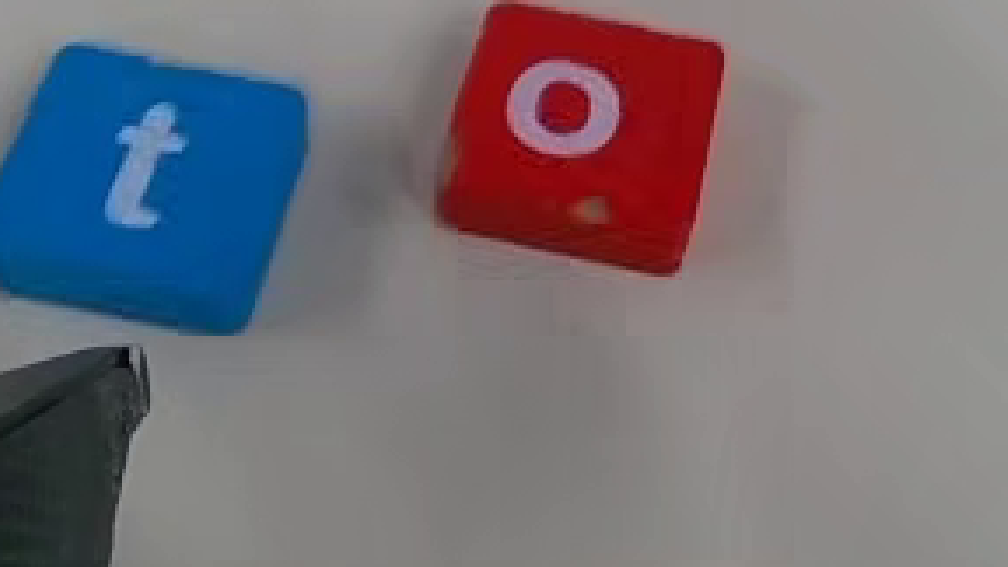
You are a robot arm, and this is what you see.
**Question:** If you average the pixel positions of the blue square plastic-looking block near x=145, y=183 and the red block near x=582, y=113, is the result to the right or left of the blue square plastic-looking block near x=145, y=183?
**Answer:** right

**Question:** Put a dot at the midpoint of the red block near x=582, y=113 and the blue square plastic-looking block near x=145, y=183: is the red block near x=582, y=113 to the dot's left or right?
**Answer:** right

